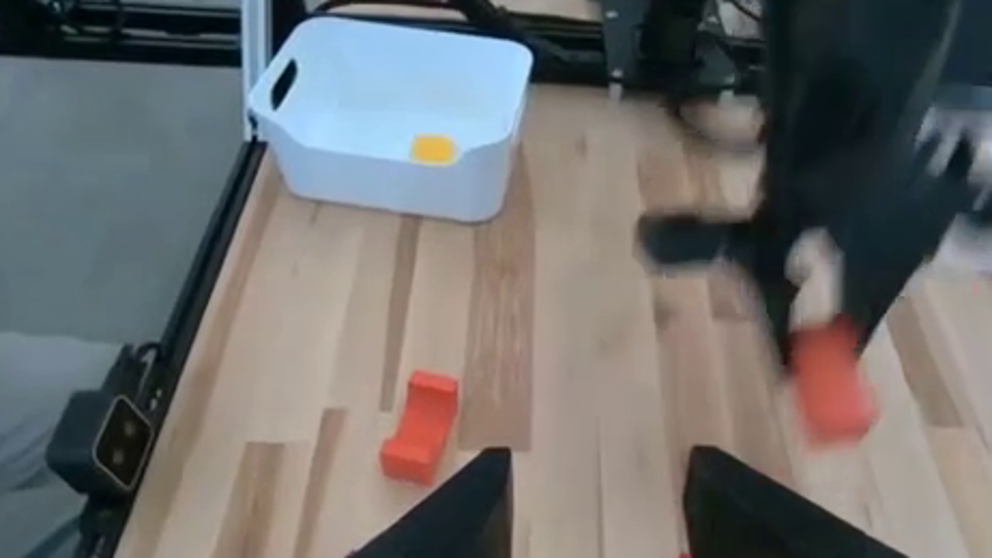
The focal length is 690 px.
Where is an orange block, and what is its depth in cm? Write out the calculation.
Position in the image: (413, 449)
Opposite edges: (403, 479), (437, 375)
Apparent size = √((437 − 403)² + (479 − 375)²) = 109 px
Actual size ≈ 6.6 cm
Distance = focal length × actual size / apparent size = 690 × 6.6 / 109 = 41.8 cm
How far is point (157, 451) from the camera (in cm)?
42.2
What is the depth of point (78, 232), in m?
1.704
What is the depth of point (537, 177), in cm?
59.3
